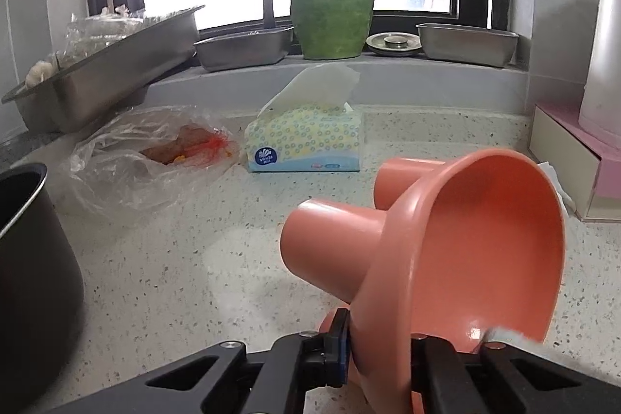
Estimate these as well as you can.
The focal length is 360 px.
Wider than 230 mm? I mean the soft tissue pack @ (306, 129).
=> No
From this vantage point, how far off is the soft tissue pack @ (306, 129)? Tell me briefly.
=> I'd say 380 mm.
